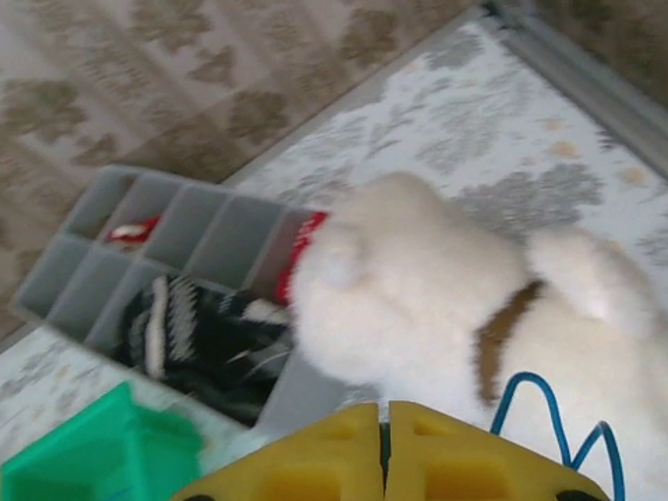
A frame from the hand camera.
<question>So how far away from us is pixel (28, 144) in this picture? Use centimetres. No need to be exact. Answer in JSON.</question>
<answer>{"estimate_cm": 51}</answer>
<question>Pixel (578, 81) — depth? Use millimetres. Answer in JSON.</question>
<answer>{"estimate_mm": 445}</answer>
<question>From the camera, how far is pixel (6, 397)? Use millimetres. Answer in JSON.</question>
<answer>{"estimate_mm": 582}</answer>
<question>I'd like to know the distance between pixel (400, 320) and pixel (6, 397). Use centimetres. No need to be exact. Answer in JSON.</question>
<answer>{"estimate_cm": 49}</answer>
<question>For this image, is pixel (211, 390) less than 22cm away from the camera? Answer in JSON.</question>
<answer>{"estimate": false}</answer>
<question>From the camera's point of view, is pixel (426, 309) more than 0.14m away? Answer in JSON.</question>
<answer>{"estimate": true}</answer>
